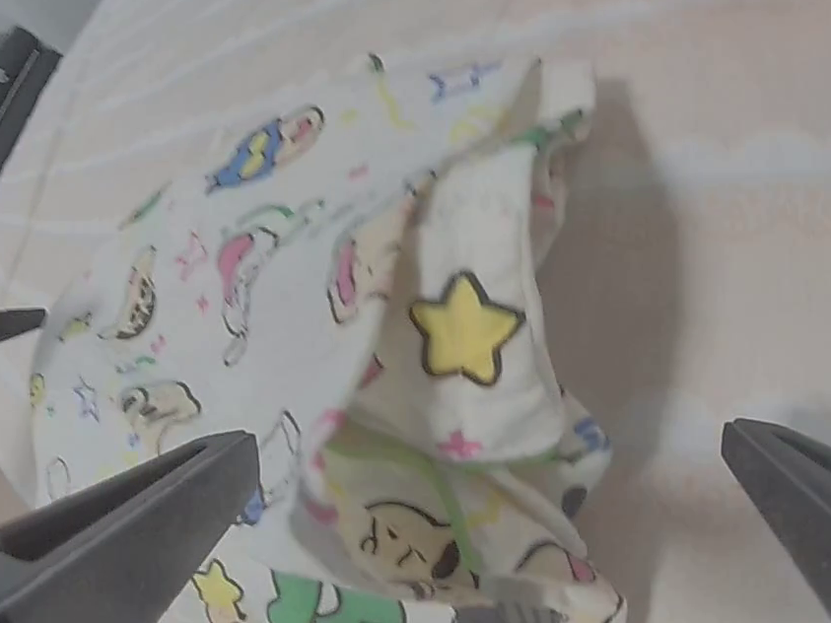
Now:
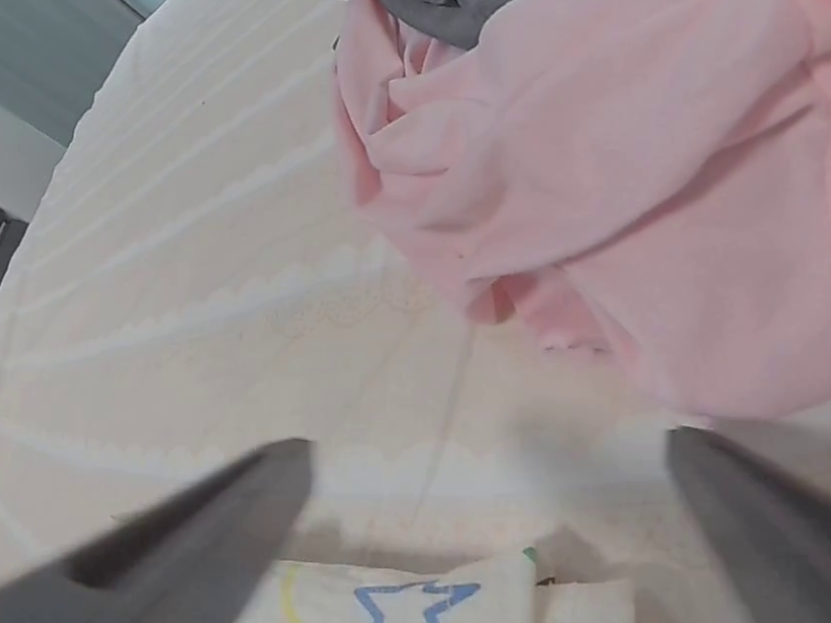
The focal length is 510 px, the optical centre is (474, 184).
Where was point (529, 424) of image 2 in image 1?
[551, 4]
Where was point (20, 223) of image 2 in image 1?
[55, 48]
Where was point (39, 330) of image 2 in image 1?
[113, 84]
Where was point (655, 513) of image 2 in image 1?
[616, 29]
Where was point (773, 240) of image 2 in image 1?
out of view
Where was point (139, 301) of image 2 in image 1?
[240, 22]
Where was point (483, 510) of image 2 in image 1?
[518, 45]
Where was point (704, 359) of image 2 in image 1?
out of view
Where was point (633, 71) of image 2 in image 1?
out of view
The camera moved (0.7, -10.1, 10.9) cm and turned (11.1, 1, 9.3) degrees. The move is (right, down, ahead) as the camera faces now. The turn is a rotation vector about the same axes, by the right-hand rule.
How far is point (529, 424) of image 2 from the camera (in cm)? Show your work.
In image 1: (551, 4)
Lens distortion: too large to triangulate
Depth ≈ 12.2 cm
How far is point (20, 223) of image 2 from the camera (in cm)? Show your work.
In image 1: (55, 48)
Lens distortion: too large to triangulate
Depth ≈ 189.0 cm
